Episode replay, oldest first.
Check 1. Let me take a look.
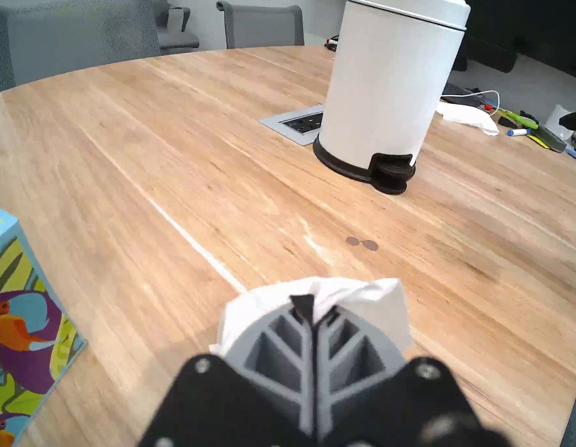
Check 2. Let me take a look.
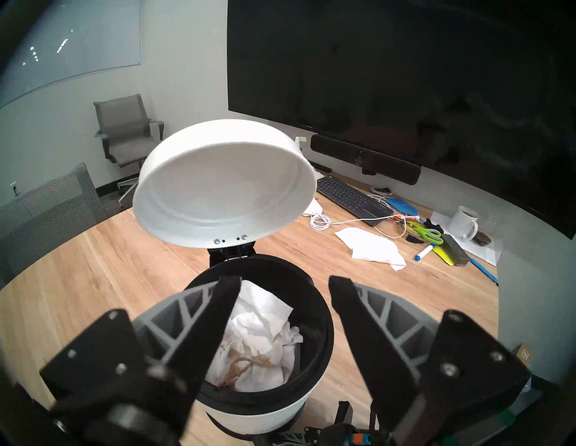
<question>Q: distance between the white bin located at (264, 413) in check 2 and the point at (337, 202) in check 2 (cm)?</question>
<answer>About 77.3 cm</answer>
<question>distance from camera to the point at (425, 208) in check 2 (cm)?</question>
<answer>About 89.6 cm</answer>
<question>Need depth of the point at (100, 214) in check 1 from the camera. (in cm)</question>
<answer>About 35.0 cm</answer>
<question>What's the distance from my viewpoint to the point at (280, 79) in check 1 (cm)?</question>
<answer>About 83.5 cm</answer>
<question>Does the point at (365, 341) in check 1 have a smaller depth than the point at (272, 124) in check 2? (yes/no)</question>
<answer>Yes</answer>
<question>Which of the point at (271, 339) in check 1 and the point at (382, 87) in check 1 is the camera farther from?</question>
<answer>The point at (382, 87) in check 1</answer>
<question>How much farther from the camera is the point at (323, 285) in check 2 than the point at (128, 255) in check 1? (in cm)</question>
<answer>23.2 cm</answer>
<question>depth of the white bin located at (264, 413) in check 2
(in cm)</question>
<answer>About 15.1 cm</answer>
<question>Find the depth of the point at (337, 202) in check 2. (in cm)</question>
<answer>About 85.5 cm</answer>
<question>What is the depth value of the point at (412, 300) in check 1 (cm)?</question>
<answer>About 31.2 cm</answer>
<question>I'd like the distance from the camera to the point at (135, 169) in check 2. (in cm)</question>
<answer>About 220.4 cm</answer>
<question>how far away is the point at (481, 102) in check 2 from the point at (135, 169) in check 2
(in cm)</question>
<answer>About 279.7 cm</answer>
